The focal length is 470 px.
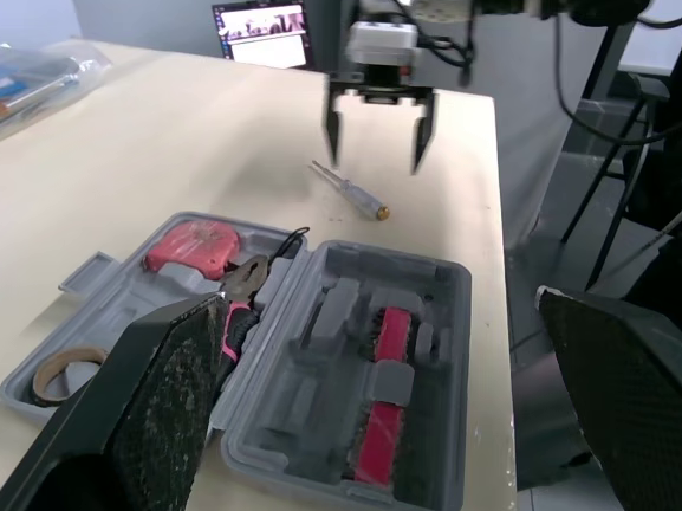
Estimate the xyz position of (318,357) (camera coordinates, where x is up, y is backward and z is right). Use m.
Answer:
(-0.059, -0.269, -0.012)

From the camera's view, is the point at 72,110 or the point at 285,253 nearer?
the point at 285,253

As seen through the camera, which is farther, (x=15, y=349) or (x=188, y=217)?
(x=188, y=217)

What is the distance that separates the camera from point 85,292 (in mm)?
298

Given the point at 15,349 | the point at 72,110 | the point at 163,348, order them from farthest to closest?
1. the point at 72,110
2. the point at 15,349
3. the point at 163,348

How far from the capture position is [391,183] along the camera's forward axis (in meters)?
0.47

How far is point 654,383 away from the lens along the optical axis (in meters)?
0.07

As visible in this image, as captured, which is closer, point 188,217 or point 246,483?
point 246,483

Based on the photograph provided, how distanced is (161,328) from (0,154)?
52.5 centimetres

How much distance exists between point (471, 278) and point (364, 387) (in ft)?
0.40

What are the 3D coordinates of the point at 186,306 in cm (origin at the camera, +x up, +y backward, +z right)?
(-0.9, -8.3, -2.7)

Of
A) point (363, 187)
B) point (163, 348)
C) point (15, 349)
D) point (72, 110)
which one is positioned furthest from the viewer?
point (72, 110)

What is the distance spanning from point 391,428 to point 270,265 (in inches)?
5.83

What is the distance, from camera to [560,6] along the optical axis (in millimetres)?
362

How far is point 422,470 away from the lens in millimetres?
224

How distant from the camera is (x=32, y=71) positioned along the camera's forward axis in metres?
0.60

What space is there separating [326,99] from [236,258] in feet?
0.56

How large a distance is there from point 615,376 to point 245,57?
111.6 centimetres

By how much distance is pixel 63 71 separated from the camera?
61.3cm

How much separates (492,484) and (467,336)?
0.09m

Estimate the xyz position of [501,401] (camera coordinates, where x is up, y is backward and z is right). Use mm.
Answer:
(-84, -265, 93)

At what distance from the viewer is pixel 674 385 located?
6.2 cm

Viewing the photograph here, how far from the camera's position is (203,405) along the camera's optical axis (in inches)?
3.41
